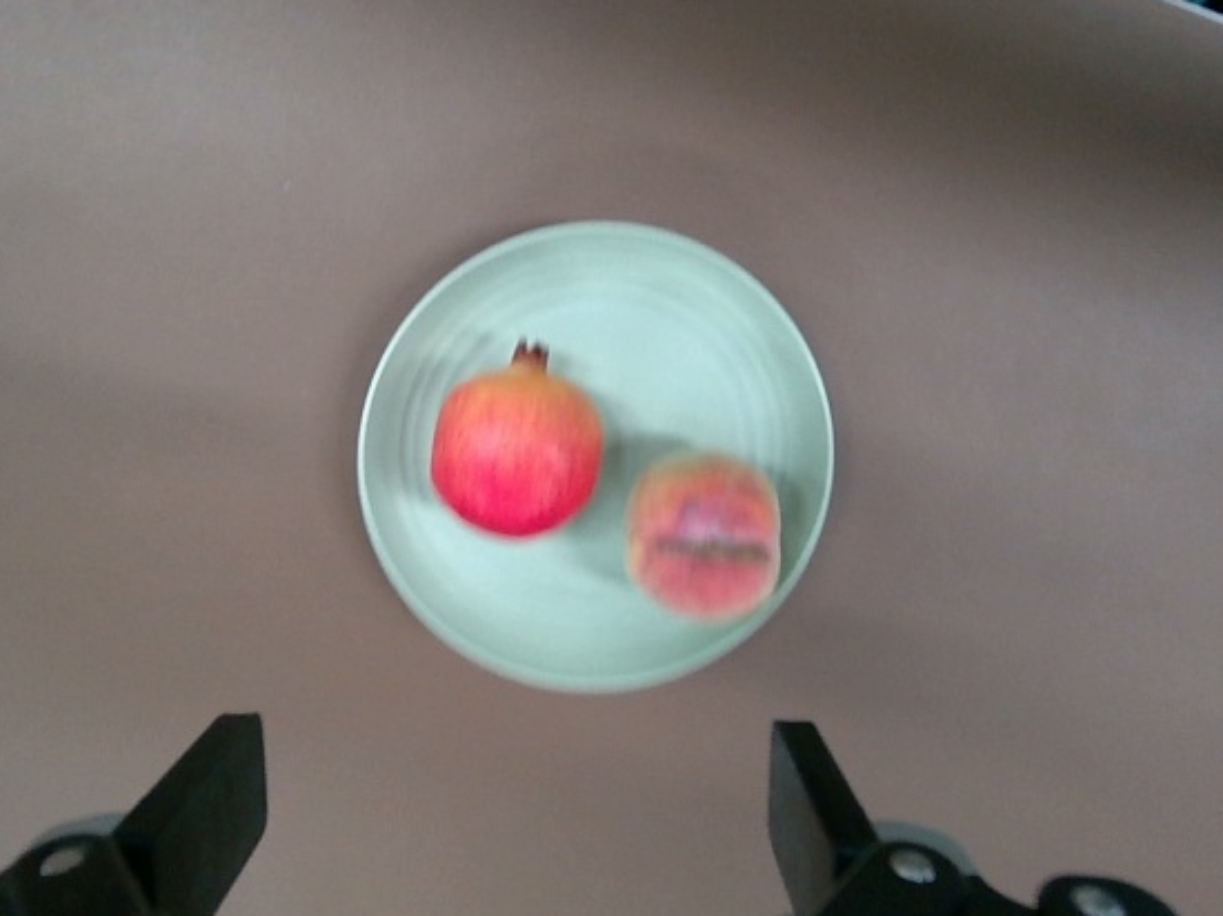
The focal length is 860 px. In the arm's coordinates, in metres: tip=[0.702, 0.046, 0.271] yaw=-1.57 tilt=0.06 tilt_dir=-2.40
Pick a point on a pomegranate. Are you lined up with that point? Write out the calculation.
Pomegranate: pixel (519, 439)
Going straight down, the gripper lands at: (530, 489)
Error right in the image: about -0.004 m
Error up in the image: about 0.022 m
Image right, in the arm's axes = (cos(yaw), sin(yaw)) = (cos(-1.57), sin(-1.57)) = (0.001, -1.000)
Image up, in the arm's axes = (-sin(yaw), cos(yaw)) = (1.000, 0.001)
Move = error right * image right + error up * image up = -0.004 * (0.001, -1.000) + 0.022 * (1.000, 0.001) = (0.022, 0.004) m
Target = tip + move = (0.702, 0.046) + (0.022, 0.004) = (0.724, 0.050) m
Distance to move = sqrt(0.022^2 + 0.004^2) = 0.022 m
Lined up (within 0.02 m)? 0.022 >= 0.02, so no
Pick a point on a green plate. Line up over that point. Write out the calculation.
Green plate: pixel (692, 361)
Going straight down, the gripper lands at: (530, 489)
Error right in the image: about 0.081 m
Error up in the image: about 0.048 m
Image right, in the arm's axes = (cos(yaw), sin(yaw)) = (cos(-1.57), sin(-1.57)) = (0.001, -1.000)
Image up, in the arm's axes = (-sin(yaw), cos(yaw)) = (1.000, 0.001)
Move = error right * image right + error up * image up = 0.081 * (0.001, -1.000) + 0.048 * (1.000, 0.001) = (0.048, -0.081) m
Target = tip + move = (0.702, 0.046) + (0.048, -0.081) = (0.750, -0.035) m
Distance to move = sqrt(0.048^2 + (-0.081)^2) = 0.094 m
Lined up to begin with (within 0.02 m)? 0.094 >= 0.02, so no
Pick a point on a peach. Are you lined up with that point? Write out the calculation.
Peach: pixel (701, 516)
Going straight down, the gripper lands at: (530, 489)
Error right in the image: about 0.074 m
Error up in the image: about -0.014 m
Image right, in the arm's axes = (cos(yaw), sin(yaw)) = (cos(-1.57), sin(-1.57)) = (0.001, -1.000)
Image up, in the arm's axes = (-sin(yaw), cos(yaw)) = (1.000, 0.001)
Move = error right * image right + error up * image up = 0.074 * (0.001, -1.000) + (-0.014) * (1.000, 0.001) = (-0.014, -0.074) m
Target = tip + move = (0.702, 0.046) + (-0.014, -0.074) = (0.688, -0.028) m
Distance to move = sqrt((-0.014)^2 + (-0.074)^2) = 0.075 m
Lined up (within 0.02 m)? 0.075 >= 0.02, so no
